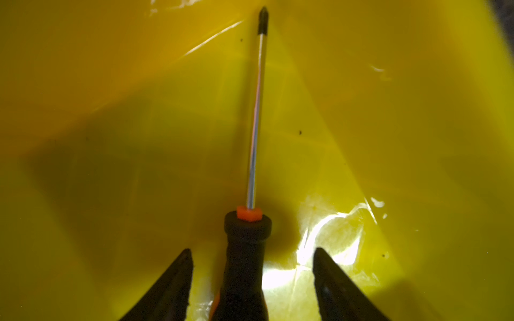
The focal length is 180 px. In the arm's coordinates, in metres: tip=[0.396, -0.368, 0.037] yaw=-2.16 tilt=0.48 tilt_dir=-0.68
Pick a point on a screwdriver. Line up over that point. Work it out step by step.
Screwdriver: pixel (238, 303)
Where the gripper would land: (251, 260)
Offset right in the picture ≈ -0.006 m
Offset up in the picture ≈ -0.010 m
Picture right, in the arm's axes = (cos(yaw), sin(yaw)) = (cos(-2.16), sin(-2.16)) = (-0.556, -0.831)
Picture up, in the arm's axes = (-sin(yaw), cos(yaw)) = (0.831, -0.556)
Move = offset right · picture right + offset up · picture up = -0.006 · (-0.556, -0.831) + (-0.010) · (0.831, -0.556) = (-0.005, 0.011) m
Target = tip + move = (0.396, -0.368) + (-0.005, 0.011) = (0.391, -0.357) m
Length of the move = √((-0.005)² + 0.011²) = 0.012 m
Lined up before the move (within 0.02 m)? 0.012 < 0.02, so yes
